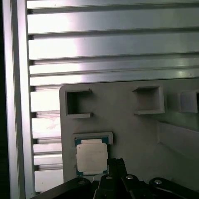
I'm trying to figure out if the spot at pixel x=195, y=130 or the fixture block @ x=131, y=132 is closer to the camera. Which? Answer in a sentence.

In the depth comparison of the spot at pixel x=195, y=130 and the fixture block @ x=131, y=132, the closer one is the spot at pixel x=195, y=130.

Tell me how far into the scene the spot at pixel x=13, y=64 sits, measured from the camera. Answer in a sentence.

Seen from the camera, the spot at pixel x=13, y=64 lies at a depth of 25.5 cm.

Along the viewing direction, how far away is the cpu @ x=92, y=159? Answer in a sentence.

As far as I can tell, the cpu @ x=92, y=159 is 22.6 cm from the camera.

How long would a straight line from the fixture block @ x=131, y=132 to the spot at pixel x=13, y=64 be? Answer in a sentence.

Going straight from the fixture block @ x=131, y=132 to the spot at pixel x=13, y=64 covers 20.6 cm.

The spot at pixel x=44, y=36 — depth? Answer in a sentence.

In this image, the depth of the spot at pixel x=44, y=36 is roughly 25.8 cm.

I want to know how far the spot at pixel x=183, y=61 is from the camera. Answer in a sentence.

The spot at pixel x=183, y=61 has a depth from the camera of 25.1 cm.

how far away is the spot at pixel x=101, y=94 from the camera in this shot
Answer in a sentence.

The scene depth at the spot at pixel x=101, y=94 is 24.5 cm.

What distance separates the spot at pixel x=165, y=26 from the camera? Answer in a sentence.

The distance between the lens and the spot at pixel x=165, y=26 is 25.2 cm.

